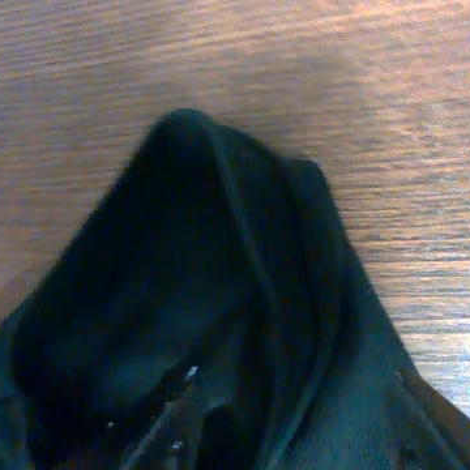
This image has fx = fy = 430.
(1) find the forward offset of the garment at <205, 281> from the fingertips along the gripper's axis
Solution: 48 mm
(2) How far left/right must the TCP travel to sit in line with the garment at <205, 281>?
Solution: 29 mm to the left
